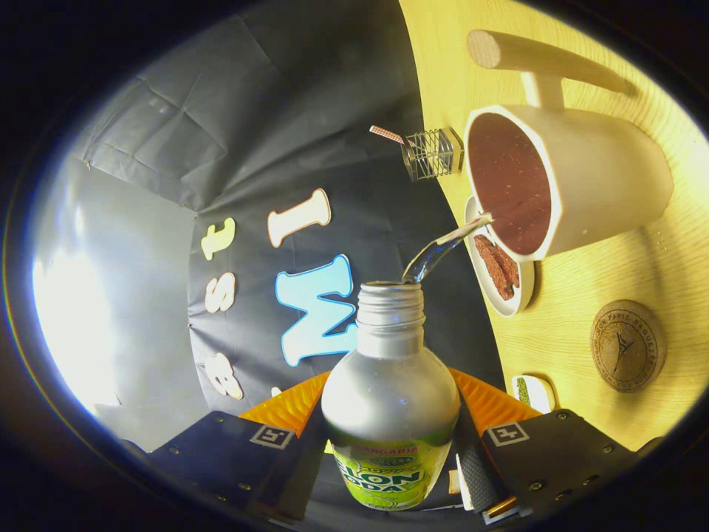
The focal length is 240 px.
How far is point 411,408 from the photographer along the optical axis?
76 millimetres

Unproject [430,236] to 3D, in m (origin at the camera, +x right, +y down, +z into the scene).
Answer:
(0.205, -0.093, 0.630)

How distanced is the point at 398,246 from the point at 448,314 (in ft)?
0.82

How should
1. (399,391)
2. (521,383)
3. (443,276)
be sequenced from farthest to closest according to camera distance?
(443,276) → (521,383) → (399,391)

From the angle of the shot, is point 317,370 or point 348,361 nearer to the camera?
point 348,361

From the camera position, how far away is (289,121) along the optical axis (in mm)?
730

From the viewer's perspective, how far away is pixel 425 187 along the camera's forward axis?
2.245 ft

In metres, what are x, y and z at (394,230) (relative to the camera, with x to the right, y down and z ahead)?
(0.113, -0.116, 0.678)

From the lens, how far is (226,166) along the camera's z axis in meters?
0.93

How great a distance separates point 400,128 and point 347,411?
2.976ft

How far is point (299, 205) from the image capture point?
2.882 ft

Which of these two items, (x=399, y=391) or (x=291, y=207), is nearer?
(x=399, y=391)

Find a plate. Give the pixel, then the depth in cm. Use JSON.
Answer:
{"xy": [526, 287], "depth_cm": 19.8}

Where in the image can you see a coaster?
[628, 344]

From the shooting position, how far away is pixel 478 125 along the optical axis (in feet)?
0.23

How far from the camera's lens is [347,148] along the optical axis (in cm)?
81.9

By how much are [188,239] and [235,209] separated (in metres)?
0.52

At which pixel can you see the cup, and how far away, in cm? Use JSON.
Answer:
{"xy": [576, 185], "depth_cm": 4.1}

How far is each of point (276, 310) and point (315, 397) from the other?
2.371 feet

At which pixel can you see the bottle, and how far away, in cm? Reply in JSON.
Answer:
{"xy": [390, 414], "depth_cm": 7.5}

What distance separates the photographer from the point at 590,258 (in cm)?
11.0
